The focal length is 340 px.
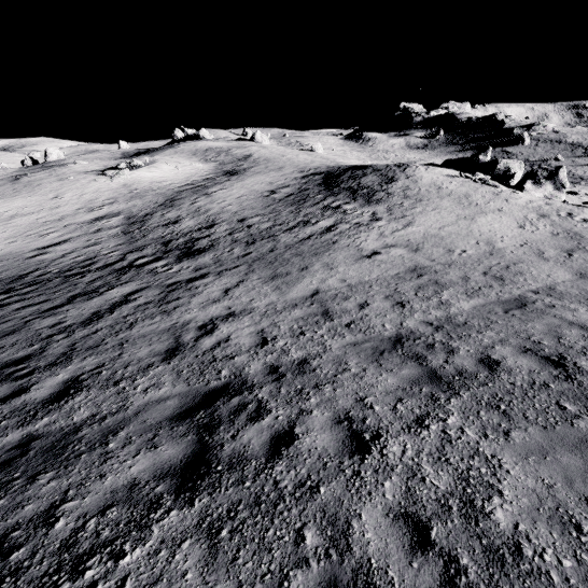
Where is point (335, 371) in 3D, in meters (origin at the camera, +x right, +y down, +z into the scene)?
(0.82, 1.48, 6.67)

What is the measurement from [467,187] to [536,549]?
25.8m

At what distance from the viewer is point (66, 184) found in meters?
35.4

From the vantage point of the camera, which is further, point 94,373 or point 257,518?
point 94,373

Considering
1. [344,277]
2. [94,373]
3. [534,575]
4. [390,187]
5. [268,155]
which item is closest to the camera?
[534,575]

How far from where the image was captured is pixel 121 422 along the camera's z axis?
5779 mm

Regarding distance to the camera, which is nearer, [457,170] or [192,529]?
[192,529]

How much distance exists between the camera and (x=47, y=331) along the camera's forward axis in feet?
33.8

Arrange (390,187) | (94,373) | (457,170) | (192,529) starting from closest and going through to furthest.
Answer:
1. (192,529)
2. (94,373)
3. (390,187)
4. (457,170)

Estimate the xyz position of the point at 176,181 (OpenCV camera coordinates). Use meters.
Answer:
(-13.02, -12.57, 38.73)

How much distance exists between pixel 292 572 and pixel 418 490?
155 cm

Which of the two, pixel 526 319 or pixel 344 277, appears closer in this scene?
pixel 526 319

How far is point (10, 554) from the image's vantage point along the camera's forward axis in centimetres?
352

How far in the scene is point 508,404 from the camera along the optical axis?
5031 millimetres

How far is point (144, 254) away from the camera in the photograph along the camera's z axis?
18631 mm

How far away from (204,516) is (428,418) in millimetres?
3187

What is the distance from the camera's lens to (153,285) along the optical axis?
1367 centimetres

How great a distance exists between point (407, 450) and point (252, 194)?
28.4 metres

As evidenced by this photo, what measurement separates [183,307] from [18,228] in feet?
75.8

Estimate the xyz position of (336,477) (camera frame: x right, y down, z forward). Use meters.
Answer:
(0.51, 2.13, 4.02)

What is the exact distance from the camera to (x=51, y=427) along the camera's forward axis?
5.98 metres

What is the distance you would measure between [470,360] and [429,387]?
133 cm

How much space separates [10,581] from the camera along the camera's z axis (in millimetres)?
3247
